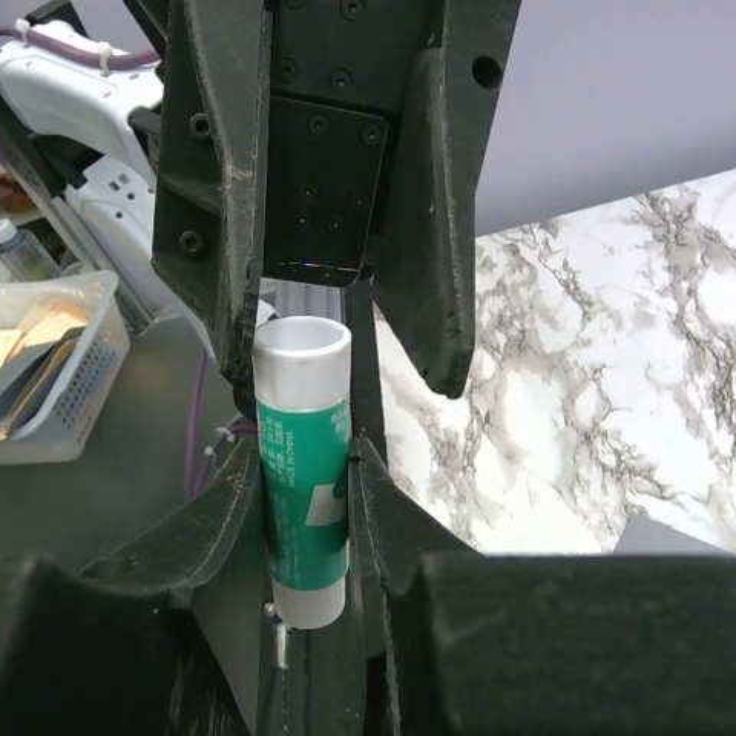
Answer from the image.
Question: Jaw opening for the glue stick at (302, 353)? (Unit: centimetres) Answer in a sentence.
Answer: The glue stick at (302, 353) is roughly 1.6 centimeters across.

Question: what depth is the small white cap at (2, 230) at
(Unit: centimetres) Answer in a sentence.
Answer: The camera sees the small white cap at (2, 230) at a depth of 81.0 centimeters.

Question: how far the small white cap at (2, 230) from the glue stick at (302, 353)
(Unit: centimetres) Answer in a sentence.
Answer: Measured in 3D, the distance from the small white cap at (2, 230) to the glue stick at (302, 353) is 85.1 centimeters.

